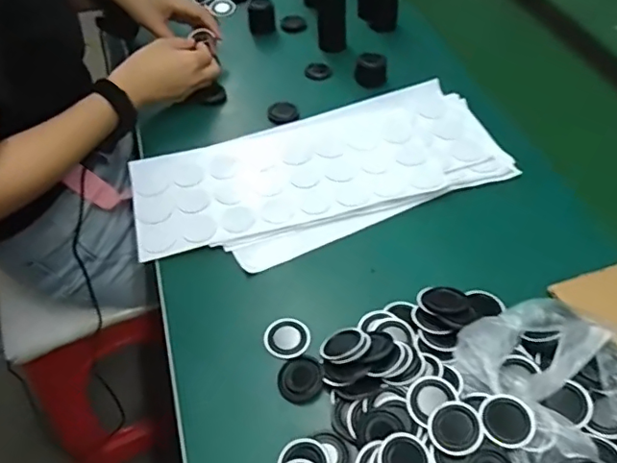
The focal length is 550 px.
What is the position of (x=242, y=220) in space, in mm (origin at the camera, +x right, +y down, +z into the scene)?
(-68, -11, 570)

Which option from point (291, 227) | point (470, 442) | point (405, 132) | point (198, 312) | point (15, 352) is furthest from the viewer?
point (15, 352)

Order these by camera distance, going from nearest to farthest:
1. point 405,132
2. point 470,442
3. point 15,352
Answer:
1. point 470,442
2. point 405,132
3. point 15,352

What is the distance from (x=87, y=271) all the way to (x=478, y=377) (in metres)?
0.517

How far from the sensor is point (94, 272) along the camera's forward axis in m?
0.729

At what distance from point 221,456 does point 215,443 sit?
11 mm

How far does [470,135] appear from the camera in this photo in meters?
0.646

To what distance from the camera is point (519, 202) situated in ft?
1.911

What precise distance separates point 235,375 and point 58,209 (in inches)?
14.37

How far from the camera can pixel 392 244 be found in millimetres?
551

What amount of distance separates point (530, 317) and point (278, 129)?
1.193 feet

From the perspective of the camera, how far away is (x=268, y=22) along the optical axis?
834 mm

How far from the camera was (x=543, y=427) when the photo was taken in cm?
39.9

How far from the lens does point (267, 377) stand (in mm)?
456

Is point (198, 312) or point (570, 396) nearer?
point (570, 396)

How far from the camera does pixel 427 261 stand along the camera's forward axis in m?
0.548

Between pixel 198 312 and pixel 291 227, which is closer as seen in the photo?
pixel 198 312

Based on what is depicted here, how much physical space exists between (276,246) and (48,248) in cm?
33.8

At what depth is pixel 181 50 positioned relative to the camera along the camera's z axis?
67.4cm

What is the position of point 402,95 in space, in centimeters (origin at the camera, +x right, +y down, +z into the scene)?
(11.8, -17.2, 69.3)

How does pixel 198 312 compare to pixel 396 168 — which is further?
pixel 396 168

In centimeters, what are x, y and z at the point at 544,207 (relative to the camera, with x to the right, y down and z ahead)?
(24.9, -2.6, 58.0)

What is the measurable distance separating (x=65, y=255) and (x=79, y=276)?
1.29 inches
